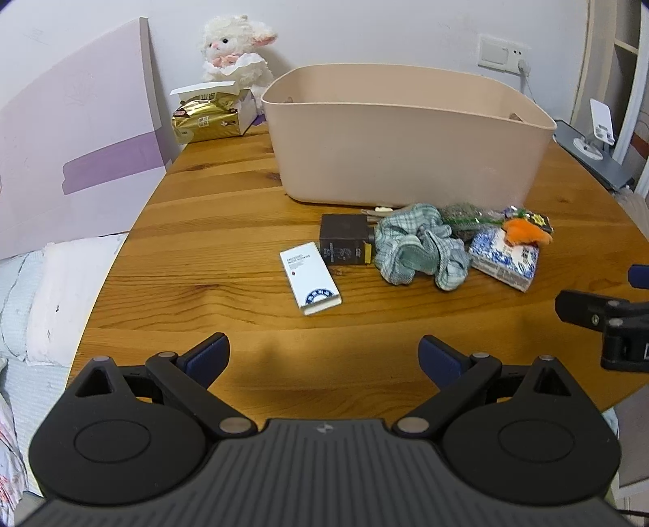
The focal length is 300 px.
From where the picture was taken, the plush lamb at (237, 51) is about 47 cm away.
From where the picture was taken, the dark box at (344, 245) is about 25 cm away.
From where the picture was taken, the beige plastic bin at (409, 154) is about 25 cm away.
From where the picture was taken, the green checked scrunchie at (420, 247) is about 21 cm away.
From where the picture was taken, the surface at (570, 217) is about 29 cm away.
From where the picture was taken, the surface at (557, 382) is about 7 cm away.
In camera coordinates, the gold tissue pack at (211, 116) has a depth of 46 cm.
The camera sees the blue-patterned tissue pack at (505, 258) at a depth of 23 cm.
